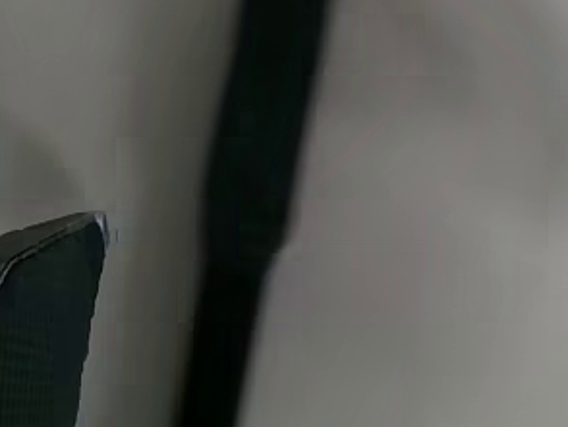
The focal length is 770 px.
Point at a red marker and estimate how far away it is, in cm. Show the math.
Pixel: (259, 128)
Edge pixels: (203, 192), (288, 208)
Size in pixels = sqrt((288 - 203)**2 + (208 - 192)**2) = 86 px
True size ~ 1.3 cm
Depth = focal length * true size / size in pixels = 770 * 1.3 / 86 = 11.6 cm
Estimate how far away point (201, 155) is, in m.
0.112
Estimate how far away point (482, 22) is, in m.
0.121
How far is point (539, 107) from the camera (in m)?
0.122
